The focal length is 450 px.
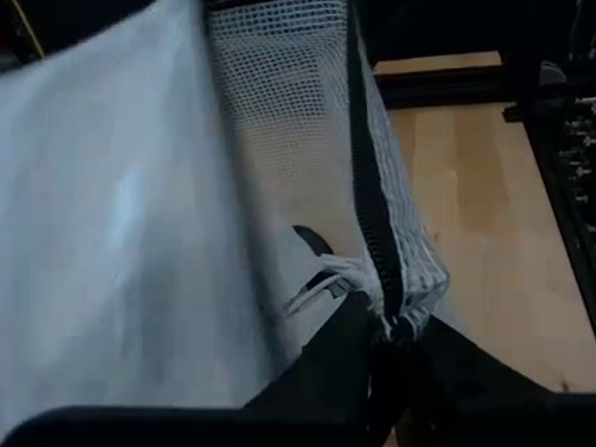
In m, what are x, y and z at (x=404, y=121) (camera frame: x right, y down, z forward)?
(0.133, -0.127, 0.555)

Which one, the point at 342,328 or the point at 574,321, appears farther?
the point at 574,321

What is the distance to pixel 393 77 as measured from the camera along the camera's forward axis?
2.078 ft

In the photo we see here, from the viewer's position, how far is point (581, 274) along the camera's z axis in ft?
1.012

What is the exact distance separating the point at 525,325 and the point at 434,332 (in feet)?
0.812

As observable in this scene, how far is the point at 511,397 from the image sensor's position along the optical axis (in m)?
0.055

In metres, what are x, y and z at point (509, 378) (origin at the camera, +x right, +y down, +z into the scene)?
(0.030, 0.022, 0.061)

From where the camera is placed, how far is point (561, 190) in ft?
1.276

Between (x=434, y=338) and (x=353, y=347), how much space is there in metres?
0.014

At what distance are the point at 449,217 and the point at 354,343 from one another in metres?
0.339

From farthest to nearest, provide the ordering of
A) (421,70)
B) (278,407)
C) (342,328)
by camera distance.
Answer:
(421,70) → (342,328) → (278,407)

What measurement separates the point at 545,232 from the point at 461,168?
0.391 feet

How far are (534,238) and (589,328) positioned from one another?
9.3 centimetres

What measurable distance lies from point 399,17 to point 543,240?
0.340 meters

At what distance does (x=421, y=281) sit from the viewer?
0.092 m

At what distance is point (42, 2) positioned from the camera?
1.380 metres

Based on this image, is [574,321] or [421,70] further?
[421,70]

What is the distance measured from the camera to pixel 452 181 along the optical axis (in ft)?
1.424

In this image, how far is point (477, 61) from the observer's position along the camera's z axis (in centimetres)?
64.3

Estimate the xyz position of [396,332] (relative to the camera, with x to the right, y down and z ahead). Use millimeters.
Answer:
(18, 20, 82)

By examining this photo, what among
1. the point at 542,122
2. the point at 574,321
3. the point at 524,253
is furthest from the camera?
the point at 542,122

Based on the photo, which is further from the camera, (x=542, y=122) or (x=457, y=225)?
(x=542, y=122)

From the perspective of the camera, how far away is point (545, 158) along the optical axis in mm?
433
